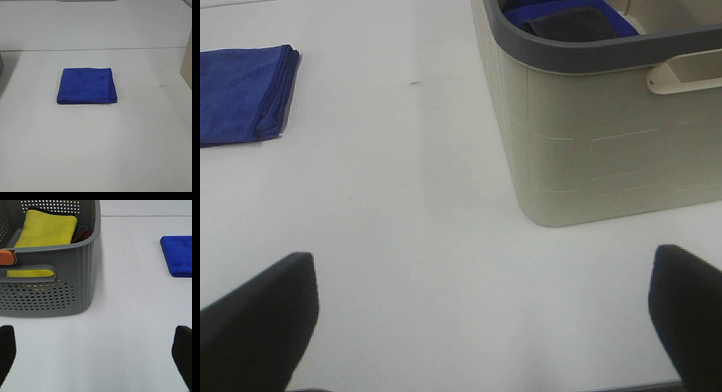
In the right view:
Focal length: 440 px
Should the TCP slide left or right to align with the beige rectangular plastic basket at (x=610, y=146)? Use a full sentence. To center on the beige rectangular plastic basket at (x=610, y=146), the arm must translate right.
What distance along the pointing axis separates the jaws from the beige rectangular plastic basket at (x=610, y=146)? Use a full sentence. Measured along the approach axis, the fingertips are short of the beige rectangular plastic basket at (x=610, y=146) by 7.6 in.
